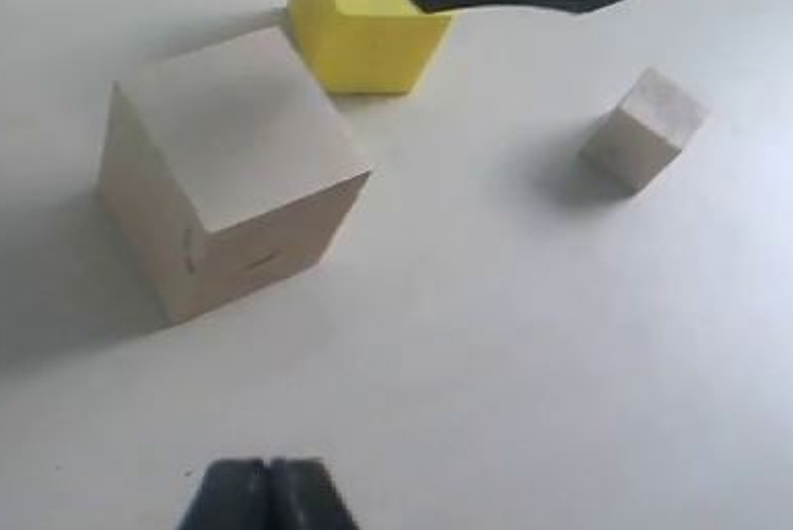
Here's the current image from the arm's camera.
If you set the large pale wooden cube seen at (235, 172) next to the smallest cube seen at (656, 120) on a table, which would be smaller?
the smallest cube
Which horizontal direction must the large pale wooden cube seen at (235, 172) itself travel to be centred in the picture?
right
Given that the smallest cube seen at (656, 120) won't move, must the large pale wooden cube seen at (235, 172) go left or right to reach it?
right
The smallest cube seen at (656, 120): which way does the yellow cube seen at (363, 38) have to move to get there, right or left?
right
Ignoring horizontal offset, is the yellow cube seen at (363, 38) down or up from the smallest cube seen at (656, 120) in the frame?
up
